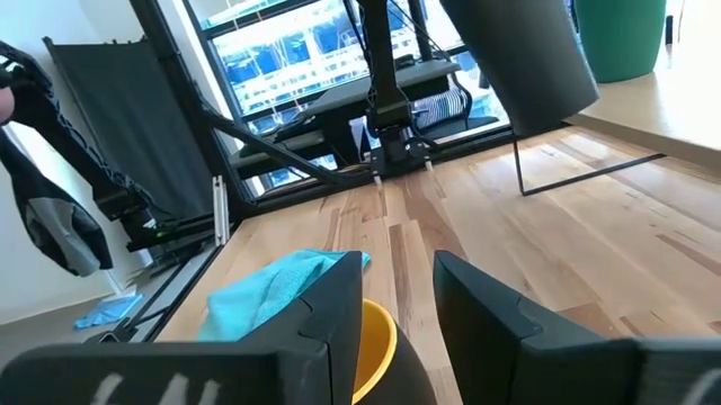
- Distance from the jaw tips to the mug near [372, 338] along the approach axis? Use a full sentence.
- Moving straight along its axis, the tool tip reaches the level of the mug near [372, 338] after 8.3 cm.
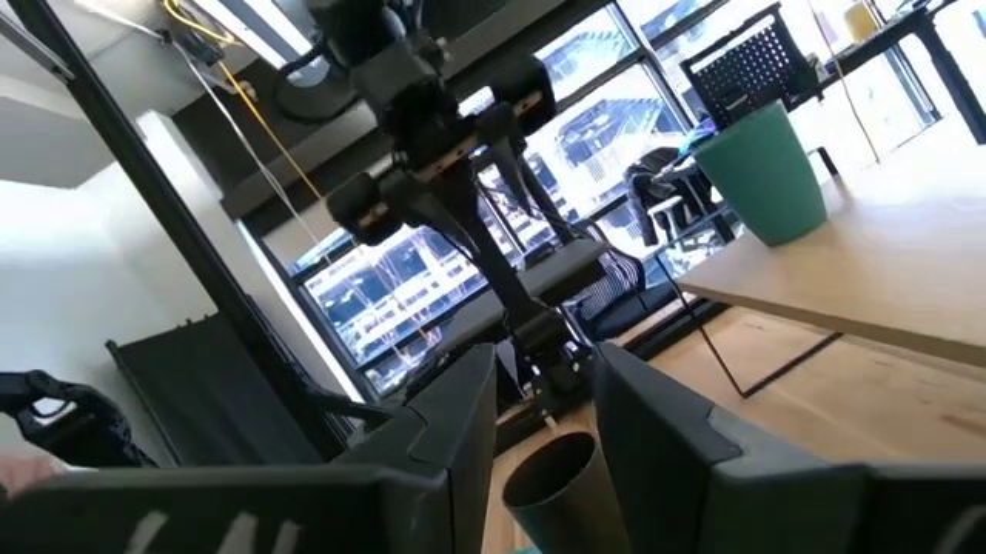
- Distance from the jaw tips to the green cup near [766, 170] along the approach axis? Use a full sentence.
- Moving straight along its axis, the tool tip reaches the level of the green cup near [766, 170] after 31.0 cm.
